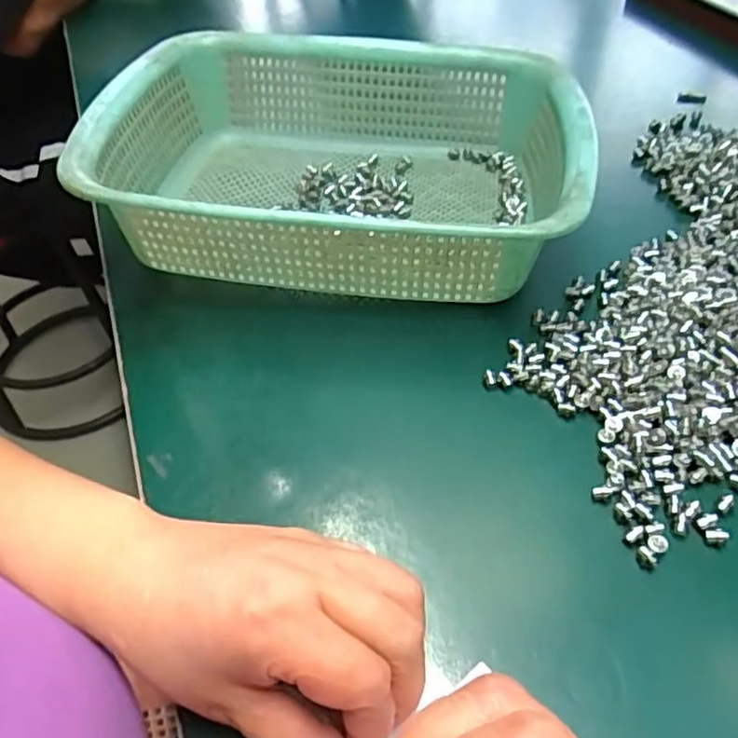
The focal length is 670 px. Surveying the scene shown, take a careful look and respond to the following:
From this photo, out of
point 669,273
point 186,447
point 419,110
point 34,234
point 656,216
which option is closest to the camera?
point 186,447

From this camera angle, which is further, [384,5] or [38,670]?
[384,5]

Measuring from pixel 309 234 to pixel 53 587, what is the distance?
21.0 centimetres

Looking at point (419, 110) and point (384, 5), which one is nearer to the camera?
point (419, 110)

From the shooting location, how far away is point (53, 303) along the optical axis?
1.48 metres

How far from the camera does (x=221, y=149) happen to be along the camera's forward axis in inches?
20.36

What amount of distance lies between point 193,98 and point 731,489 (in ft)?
1.44

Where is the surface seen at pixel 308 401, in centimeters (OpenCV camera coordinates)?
(-3.2, 1.7, 35.6)

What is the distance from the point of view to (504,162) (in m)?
0.50

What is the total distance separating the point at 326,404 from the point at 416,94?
27.1 centimetres

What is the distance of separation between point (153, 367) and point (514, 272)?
0.21 metres

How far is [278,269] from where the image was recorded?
391 millimetres

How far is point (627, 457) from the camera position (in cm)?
32.1

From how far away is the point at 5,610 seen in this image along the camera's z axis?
225 millimetres

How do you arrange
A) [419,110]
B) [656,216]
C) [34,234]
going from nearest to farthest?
1. [656,216]
2. [419,110]
3. [34,234]

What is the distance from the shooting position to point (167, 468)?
0.34 metres

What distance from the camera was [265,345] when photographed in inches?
15.43

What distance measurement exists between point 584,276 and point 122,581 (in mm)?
308

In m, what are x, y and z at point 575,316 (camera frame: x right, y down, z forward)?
(0.120, -0.031, 0.389)

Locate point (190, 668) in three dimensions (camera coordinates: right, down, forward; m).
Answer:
(-0.059, 0.099, 0.221)

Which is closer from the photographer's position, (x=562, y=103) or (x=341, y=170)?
(x=562, y=103)

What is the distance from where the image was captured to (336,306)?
42.4 cm

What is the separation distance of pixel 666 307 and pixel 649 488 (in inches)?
4.77
